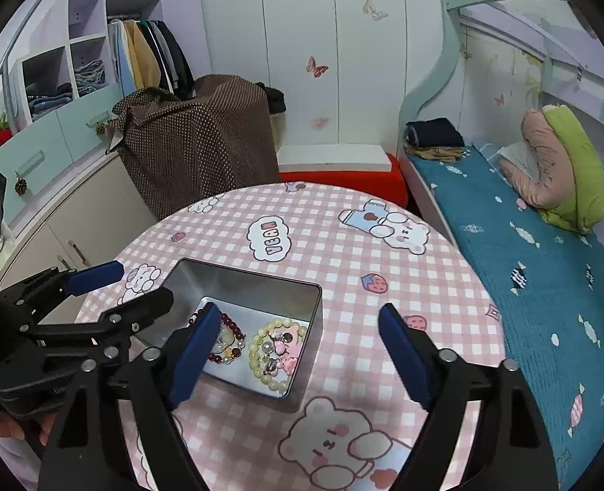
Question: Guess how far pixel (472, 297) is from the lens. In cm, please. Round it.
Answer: 23

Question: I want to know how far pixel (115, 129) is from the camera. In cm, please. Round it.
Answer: 66

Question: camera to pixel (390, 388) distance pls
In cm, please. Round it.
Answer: 18

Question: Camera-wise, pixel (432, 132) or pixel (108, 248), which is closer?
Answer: pixel (108, 248)

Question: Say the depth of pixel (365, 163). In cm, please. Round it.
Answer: 118

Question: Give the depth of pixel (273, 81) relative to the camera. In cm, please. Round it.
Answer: 117

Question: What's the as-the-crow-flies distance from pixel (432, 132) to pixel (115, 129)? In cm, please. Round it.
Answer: 148

